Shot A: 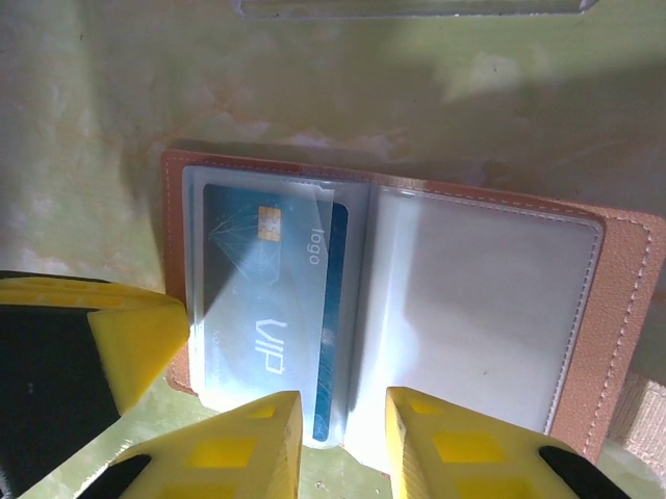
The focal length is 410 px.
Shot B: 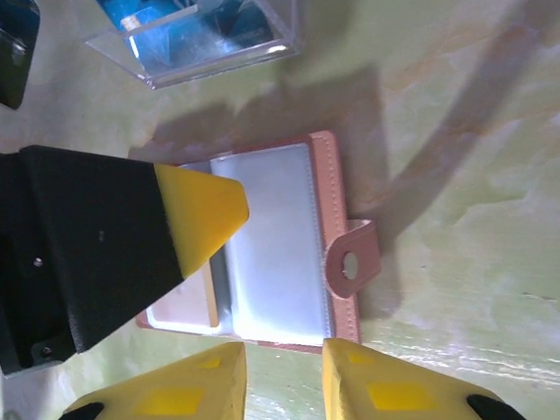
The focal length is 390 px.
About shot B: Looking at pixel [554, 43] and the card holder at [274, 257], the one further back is the card holder at [274, 257].
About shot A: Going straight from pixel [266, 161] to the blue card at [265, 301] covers 5 centimeters.
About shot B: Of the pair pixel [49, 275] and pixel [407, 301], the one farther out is pixel [407, 301].
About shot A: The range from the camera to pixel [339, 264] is 13 centimeters.
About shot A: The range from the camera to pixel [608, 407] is 11 centimeters.
